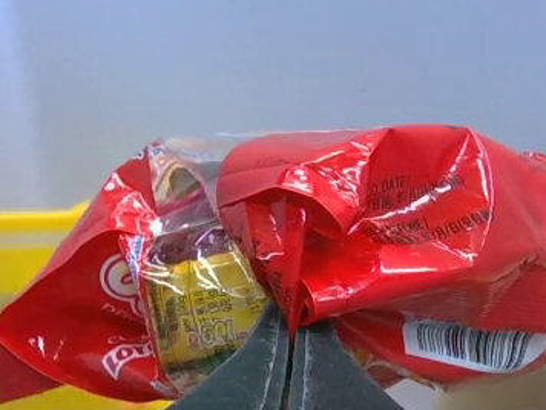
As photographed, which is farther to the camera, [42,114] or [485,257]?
[42,114]

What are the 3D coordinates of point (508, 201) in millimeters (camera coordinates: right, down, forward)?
(56, -1, 139)

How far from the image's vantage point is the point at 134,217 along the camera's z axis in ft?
0.562

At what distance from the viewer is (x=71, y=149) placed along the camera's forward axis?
100.1cm

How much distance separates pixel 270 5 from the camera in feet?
2.353

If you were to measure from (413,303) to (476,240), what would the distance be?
2.0 cm

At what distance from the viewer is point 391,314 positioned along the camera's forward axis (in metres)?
0.139

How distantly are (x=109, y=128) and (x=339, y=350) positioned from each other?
2.886 ft

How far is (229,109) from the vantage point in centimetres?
80.3

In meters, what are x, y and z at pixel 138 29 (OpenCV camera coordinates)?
(-0.178, -0.233, 0.833)

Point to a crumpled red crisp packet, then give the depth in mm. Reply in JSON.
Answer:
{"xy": [396, 229], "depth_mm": 136}

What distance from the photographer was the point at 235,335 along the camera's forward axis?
0.147m

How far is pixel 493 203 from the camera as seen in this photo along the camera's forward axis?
0.136 meters

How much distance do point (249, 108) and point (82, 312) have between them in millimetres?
628

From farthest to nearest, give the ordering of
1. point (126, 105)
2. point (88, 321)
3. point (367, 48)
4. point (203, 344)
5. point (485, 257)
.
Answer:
point (126, 105), point (367, 48), point (88, 321), point (203, 344), point (485, 257)

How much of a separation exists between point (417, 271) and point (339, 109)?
1.976 feet

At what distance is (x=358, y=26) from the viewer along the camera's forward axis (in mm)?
668

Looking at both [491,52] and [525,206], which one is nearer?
[525,206]
